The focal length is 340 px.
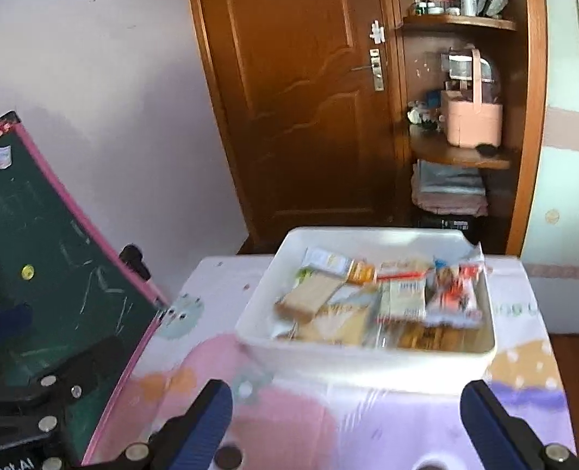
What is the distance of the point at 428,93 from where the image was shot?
125.5 centimetres

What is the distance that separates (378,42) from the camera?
1210 mm

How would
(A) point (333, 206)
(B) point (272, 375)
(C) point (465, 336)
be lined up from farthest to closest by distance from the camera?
1. (A) point (333, 206)
2. (B) point (272, 375)
3. (C) point (465, 336)

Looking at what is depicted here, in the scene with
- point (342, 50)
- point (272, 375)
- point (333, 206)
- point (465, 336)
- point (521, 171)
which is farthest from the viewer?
point (333, 206)

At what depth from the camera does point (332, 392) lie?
387 mm

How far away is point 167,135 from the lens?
1.291 m

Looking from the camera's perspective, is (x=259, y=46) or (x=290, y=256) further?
(x=259, y=46)

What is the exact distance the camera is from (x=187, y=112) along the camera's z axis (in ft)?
4.610

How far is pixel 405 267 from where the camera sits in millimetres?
520

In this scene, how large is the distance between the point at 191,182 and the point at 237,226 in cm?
46.1

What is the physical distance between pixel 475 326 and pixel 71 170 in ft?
3.586

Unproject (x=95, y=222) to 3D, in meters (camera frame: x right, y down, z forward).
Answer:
(-0.637, -0.067, 0.962)

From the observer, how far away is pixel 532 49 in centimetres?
55.0

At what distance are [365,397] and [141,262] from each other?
0.652 meters

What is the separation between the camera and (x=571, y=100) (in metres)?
0.580

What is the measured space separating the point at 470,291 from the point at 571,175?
2.262 feet

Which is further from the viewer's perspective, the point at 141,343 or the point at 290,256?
the point at 141,343

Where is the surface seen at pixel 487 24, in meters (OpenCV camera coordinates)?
(0.454, -0.566, 0.608)

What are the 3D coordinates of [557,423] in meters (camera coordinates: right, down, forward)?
(0.316, 0.215, 0.251)

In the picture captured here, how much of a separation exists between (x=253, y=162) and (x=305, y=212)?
396 millimetres

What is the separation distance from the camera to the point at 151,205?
122.2 cm

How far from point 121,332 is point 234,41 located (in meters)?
1.335

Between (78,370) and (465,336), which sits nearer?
(78,370)
